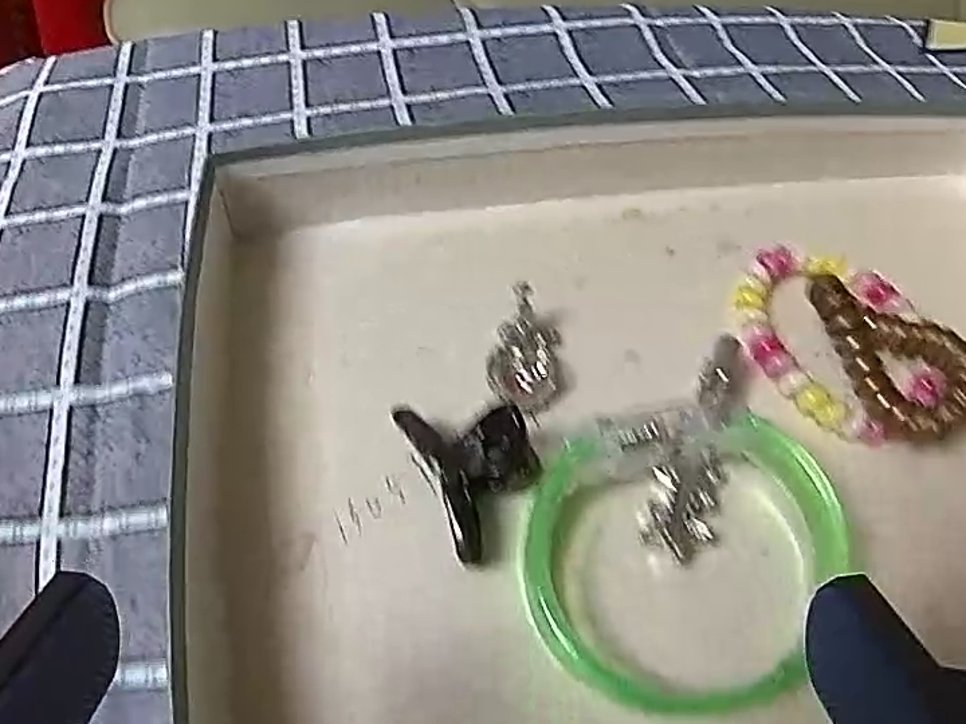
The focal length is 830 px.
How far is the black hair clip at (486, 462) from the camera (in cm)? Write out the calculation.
Real size ≈ 2.3 cm
Opposite edges: (437, 486), (531, 441)
Size in the image = sqrt((531 - 437)^2 + (486 - 441)^2) = 104 px
Depth = focal length * real size / size in the image = 830 * 2.3 / 104 = 18.4 cm
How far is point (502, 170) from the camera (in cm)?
25.7
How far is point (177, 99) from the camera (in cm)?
32.2
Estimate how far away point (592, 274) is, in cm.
24.7
